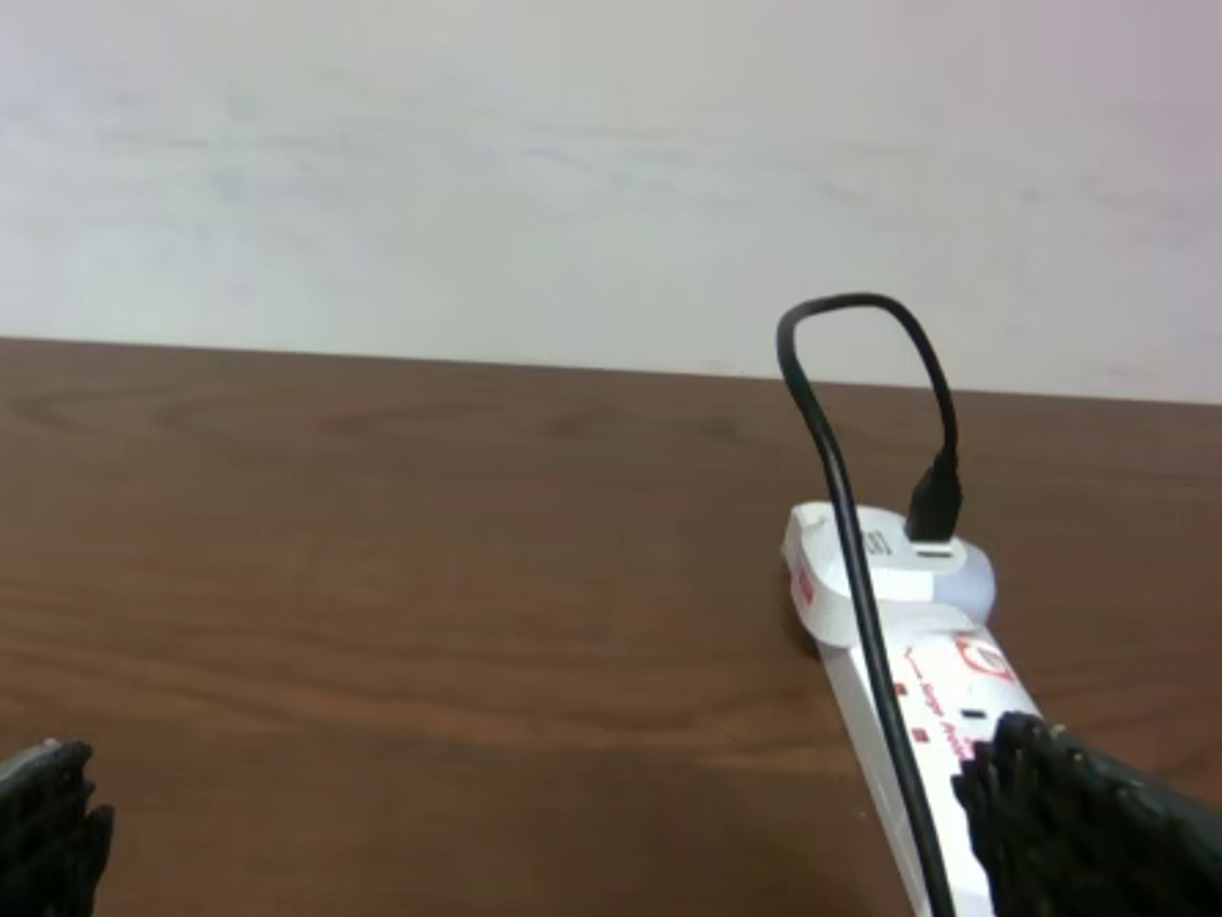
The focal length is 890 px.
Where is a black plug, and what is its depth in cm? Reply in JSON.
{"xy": [935, 509], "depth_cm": 33.7}
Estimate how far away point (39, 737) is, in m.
0.314
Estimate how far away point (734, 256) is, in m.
0.572
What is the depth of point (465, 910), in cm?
26.2
